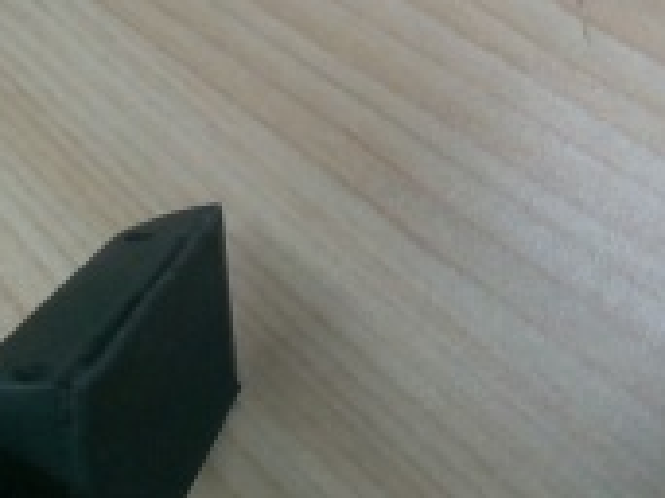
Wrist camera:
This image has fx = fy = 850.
The estimated depth of the surface at x=472, y=387 from the camera is 0.10 metres.
The distance between the lens and the surface at x=398, y=394 is 0.11 metres.
The front-to-back separation from the surface at x=134, y=262 back to the surface at x=523, y=449 is 0.02 metres.
Measured from the camera, the surface at x=659, y=402 is 0.10 metres away.
From where the picture was taken, the surface at x=103, y=134 is about 0.12 metres away.
